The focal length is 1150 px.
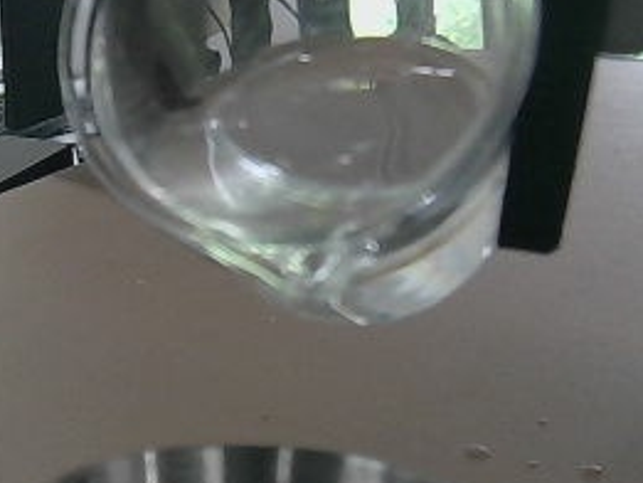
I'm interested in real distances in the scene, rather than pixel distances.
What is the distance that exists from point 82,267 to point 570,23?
564mm

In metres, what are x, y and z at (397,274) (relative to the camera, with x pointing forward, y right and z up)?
(0.183, 0.012, -0.005)

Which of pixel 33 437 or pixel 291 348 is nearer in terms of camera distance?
pixel 33 437

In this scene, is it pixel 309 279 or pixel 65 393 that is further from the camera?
pixel 65 393

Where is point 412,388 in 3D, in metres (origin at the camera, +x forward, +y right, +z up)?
(0.570, 0.044, -0.072)

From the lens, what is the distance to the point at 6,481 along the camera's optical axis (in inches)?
18.92

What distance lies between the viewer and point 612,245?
0.745 meters

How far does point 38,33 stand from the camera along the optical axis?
87.8 cm

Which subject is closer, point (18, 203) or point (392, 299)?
point (392, 299)

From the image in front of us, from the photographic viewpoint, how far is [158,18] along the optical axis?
17.4 cm

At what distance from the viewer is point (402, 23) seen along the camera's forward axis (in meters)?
0.171

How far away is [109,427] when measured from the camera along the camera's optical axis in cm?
52.6

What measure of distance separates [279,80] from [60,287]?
20.43 inches

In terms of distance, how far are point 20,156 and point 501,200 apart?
3.010 ft

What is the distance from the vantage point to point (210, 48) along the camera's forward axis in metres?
0.177

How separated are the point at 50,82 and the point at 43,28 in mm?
44

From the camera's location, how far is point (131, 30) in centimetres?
17.4
